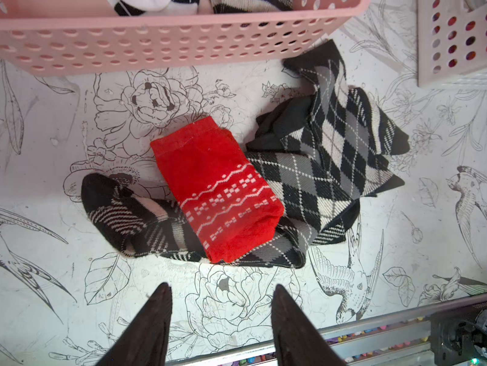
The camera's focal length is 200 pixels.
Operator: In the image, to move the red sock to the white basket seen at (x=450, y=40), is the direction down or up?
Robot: Up.
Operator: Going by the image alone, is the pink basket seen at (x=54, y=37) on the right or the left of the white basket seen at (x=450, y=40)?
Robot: Left.
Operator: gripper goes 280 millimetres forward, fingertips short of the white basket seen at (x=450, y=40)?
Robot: No.
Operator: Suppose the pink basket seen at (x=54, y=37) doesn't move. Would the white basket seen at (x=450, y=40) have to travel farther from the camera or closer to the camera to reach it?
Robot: Closer.
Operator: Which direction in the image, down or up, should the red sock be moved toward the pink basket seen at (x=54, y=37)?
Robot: Up.
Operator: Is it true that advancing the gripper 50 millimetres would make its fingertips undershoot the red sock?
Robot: Yes.
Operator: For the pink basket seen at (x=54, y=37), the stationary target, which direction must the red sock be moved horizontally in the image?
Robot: Left.
